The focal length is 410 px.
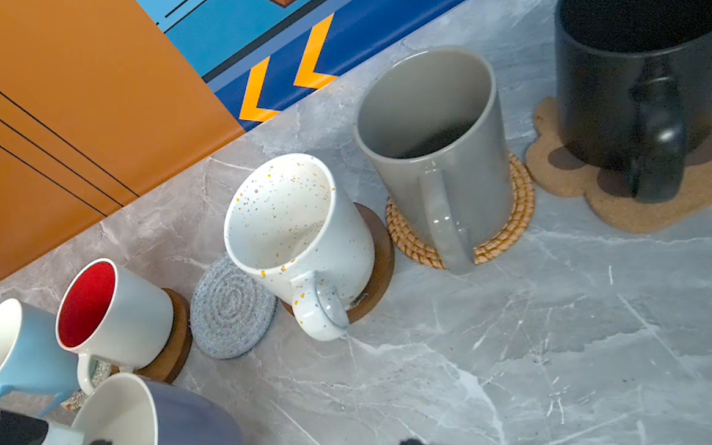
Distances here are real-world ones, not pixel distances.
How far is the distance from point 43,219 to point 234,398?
0.467m

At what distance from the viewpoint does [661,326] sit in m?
0.277

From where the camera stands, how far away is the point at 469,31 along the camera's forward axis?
43.9 centimetres

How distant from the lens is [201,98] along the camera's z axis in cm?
48.7

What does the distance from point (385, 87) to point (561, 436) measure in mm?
219

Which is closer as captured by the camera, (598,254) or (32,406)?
(598,254)

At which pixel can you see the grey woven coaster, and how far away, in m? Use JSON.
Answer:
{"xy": [232, 308], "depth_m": 0.383}

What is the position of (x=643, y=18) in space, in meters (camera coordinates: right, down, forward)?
(0.167, -0.115, 0.298)

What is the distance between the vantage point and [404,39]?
0.473 m

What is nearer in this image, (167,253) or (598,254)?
(598,254)

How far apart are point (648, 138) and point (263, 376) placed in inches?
11.57

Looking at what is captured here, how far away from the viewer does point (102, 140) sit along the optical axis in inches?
19.30

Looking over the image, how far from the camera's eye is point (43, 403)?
16.89 inches

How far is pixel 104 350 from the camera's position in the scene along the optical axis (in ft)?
1.081

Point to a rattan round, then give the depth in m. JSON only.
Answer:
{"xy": [523, 205], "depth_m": 0.332}

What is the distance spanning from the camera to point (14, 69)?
391mm

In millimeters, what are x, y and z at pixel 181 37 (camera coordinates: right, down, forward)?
(-193, -192, 426)

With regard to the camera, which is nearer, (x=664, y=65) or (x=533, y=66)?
(x=664, y=65)

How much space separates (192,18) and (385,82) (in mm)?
262
